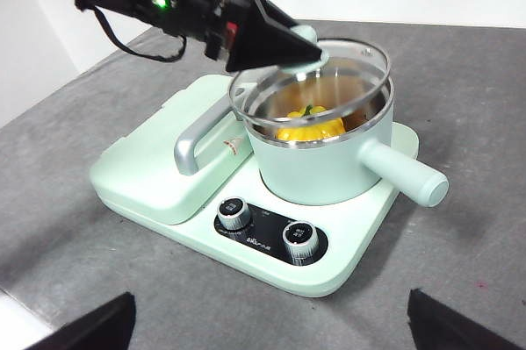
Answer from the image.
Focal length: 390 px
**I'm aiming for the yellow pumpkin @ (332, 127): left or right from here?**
For the yellow pumpkin @ (332, 127), it's right.

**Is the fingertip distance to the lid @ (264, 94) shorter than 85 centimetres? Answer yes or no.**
Yes

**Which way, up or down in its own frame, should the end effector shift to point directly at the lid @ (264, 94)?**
Move up.

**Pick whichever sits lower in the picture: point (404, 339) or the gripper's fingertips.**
Point (404, 339) is lower in the picture.

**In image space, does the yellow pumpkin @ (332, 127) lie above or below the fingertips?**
In the photo, the yellow pumpkin @ (332, 127) is above the fingertips.

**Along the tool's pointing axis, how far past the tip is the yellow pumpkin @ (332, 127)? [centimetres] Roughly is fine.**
About 27 centimetres along the axis.

